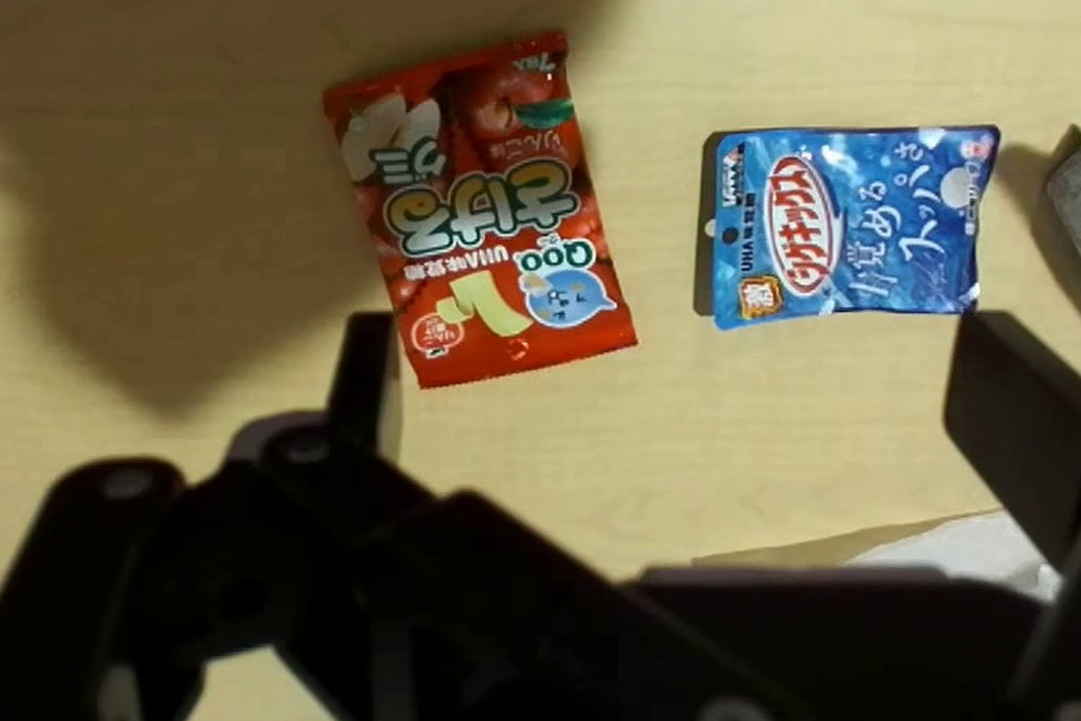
1. If a plate must go to the right of both the red packet at 480,211 and the blue pack in the image, which one must it go beside, the red packet at 480,211 or the blue pack?
the blue pack
2. Is the blue pack's center x pixel coordinate less than the red packet at 480,211's?
no
